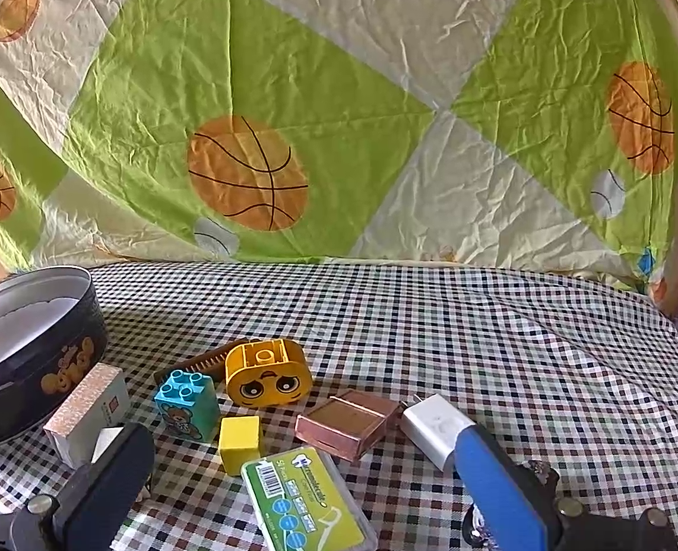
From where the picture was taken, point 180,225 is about forty-nine centimetres away.
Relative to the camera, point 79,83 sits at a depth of thirty-seven centimetres.
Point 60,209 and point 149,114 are twenty-five centimetres apart.
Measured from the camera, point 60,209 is forty-seven centimetres away.
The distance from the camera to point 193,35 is thirty-five centimetres.
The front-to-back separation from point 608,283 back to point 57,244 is seven centimetres.
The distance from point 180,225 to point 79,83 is twenty-eight centimetres.
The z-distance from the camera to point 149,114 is forty centimetres.
